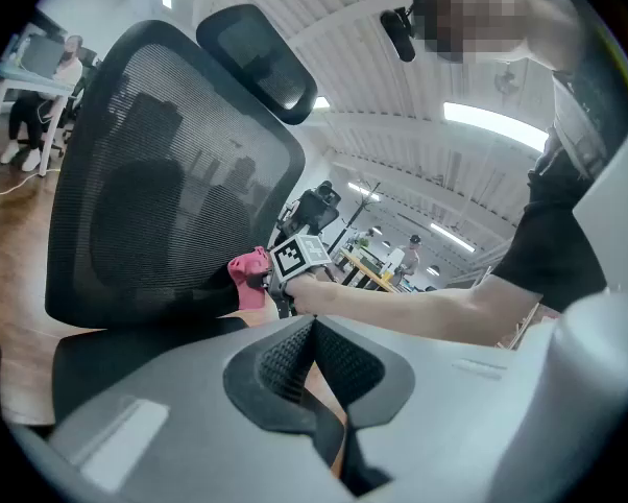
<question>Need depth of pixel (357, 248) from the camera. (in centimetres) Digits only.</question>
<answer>187.4</answer>
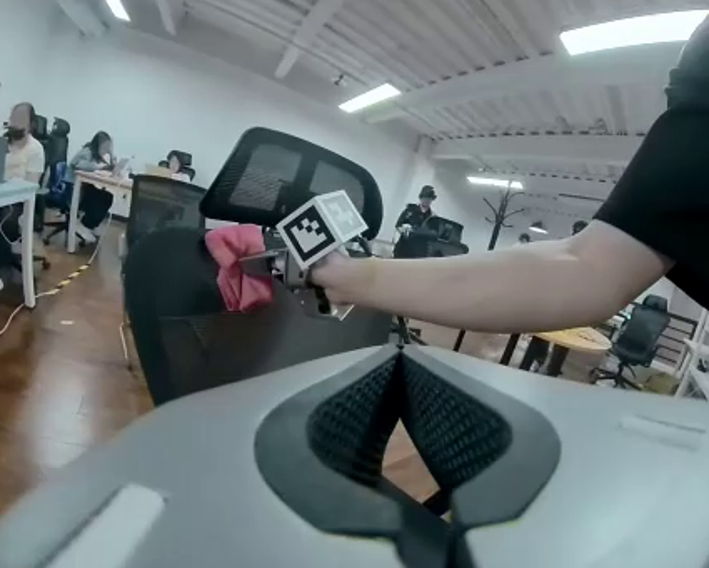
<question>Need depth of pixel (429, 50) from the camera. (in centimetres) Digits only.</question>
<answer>177.8</answer>
